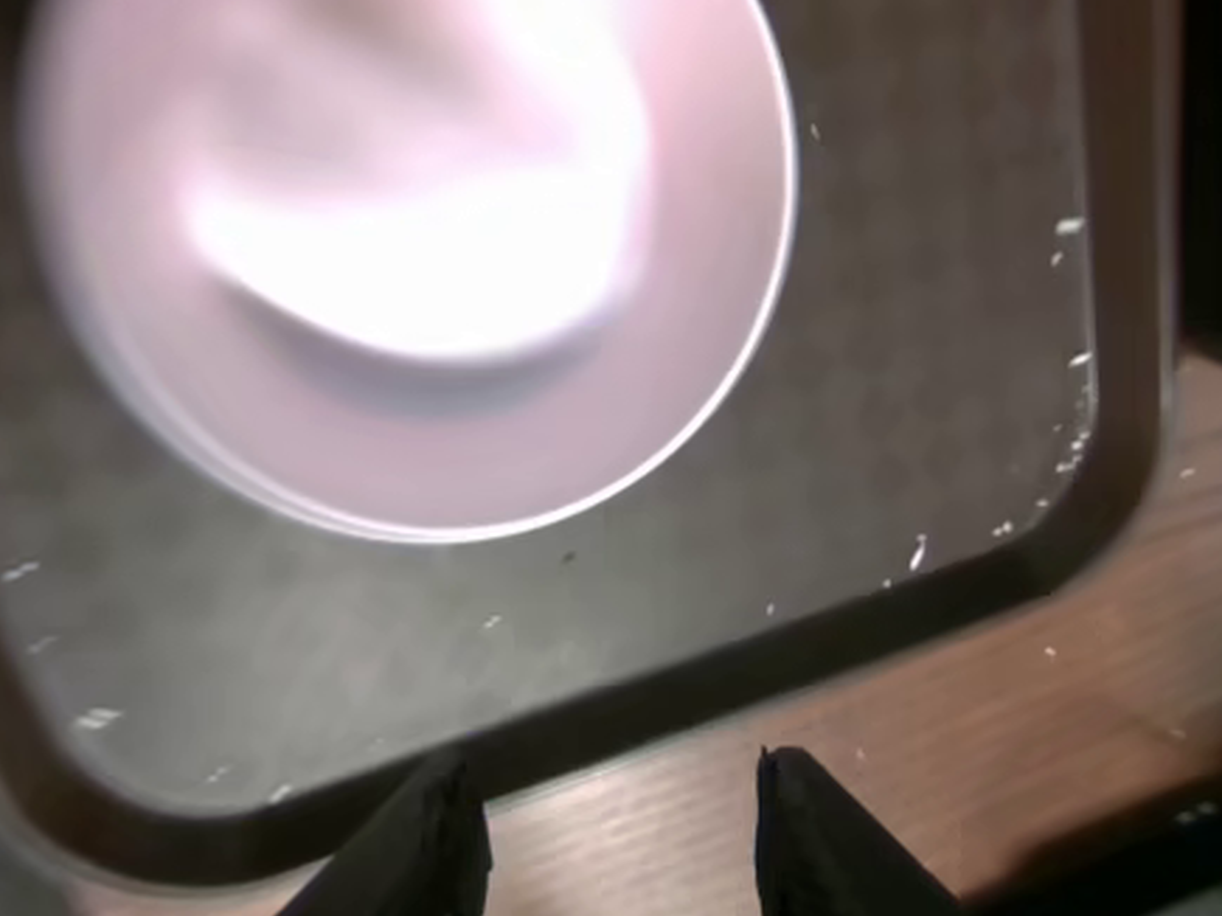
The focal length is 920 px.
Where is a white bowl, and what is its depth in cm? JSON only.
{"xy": [428, 375], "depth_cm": 20.0}
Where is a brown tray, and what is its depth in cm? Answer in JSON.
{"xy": [203, 667], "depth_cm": 20.5}
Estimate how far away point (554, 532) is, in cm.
21.9
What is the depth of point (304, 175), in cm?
18.2
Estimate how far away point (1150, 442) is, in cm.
24.7
